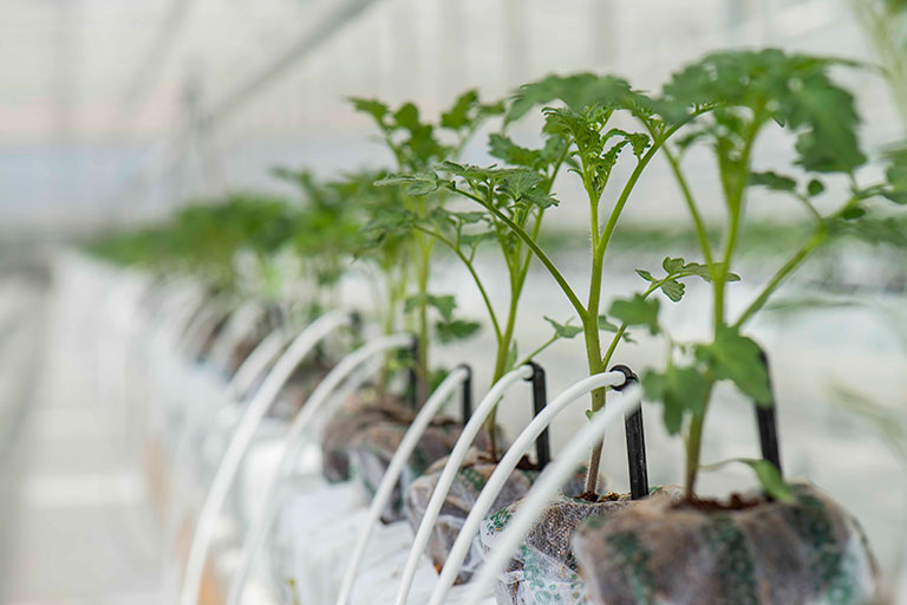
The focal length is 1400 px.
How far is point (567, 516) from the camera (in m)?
0.87
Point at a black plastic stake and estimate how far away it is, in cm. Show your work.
Position in the image: (634, 441)
Opposite edges: (625, 365), (641, 498)
Apparent size = √((641 - 625)² + (498 - 365)²) = 134 px
Actual size ≈ 8.2 cm
Distance from the camera = focal length · actual size / apparent size = 1400 · 8.2 / 134 = 85.7 cm
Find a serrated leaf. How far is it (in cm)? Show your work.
Position in the image: (578, 95)
Opposite edges: (513, 97), (644, 96)
Apparent size = √((644 - 513)² + (97 - 96)²) = 131 px
Actual size ≈ 7.3 cm
Distance from the camera = focal length · actual size / apparent size = 1400 · 7.3 / 131 = 78.0 cm
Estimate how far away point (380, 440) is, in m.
1.23
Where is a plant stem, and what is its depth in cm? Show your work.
Position in the image: (423, 320)
Opposite edges: (421, 404), (423, 234)
Apparent size = √((423 - 421)² + (404 - 234)²) = 170 px
Actual size ≈ 15.5 cm
Distance from the camera = focal length · actual size / apparent size = 1400 · 15.5 / 170 = 127.6 cm
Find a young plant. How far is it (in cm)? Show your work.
Position in the image: (534, 195)
Opposite edges: (562, 78), (587, 493)
Apparent size = √((587 - 562)² + (493 - 78)²) = 416 px
Actual size ≈ 26.8 cm
Distance from the camera = focal length · actual size / apparent size = 1400 · 26.8 / 416 = 90.2 cm
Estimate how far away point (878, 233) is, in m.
0.78
